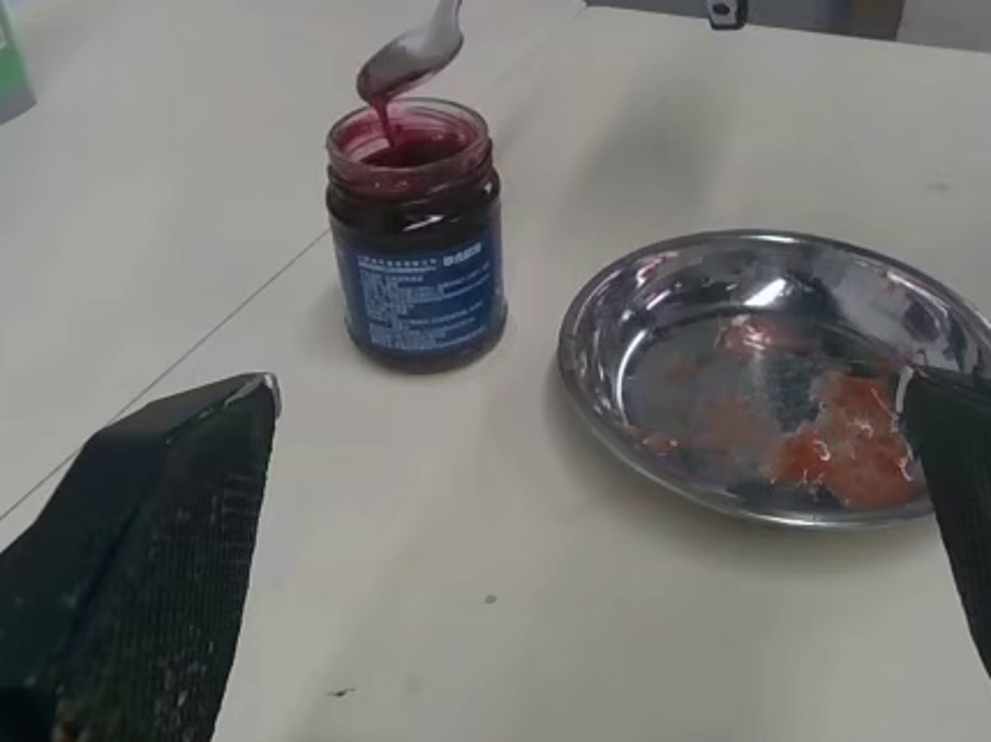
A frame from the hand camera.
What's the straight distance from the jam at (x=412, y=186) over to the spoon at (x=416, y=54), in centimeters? 5.3 centimeters
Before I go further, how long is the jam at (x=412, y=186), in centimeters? 9.0 centimeters
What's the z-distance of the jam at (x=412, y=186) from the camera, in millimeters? 270 millimeters
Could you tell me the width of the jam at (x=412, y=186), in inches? 2.0 inches
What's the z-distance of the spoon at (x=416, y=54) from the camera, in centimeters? 29.6 centimeters
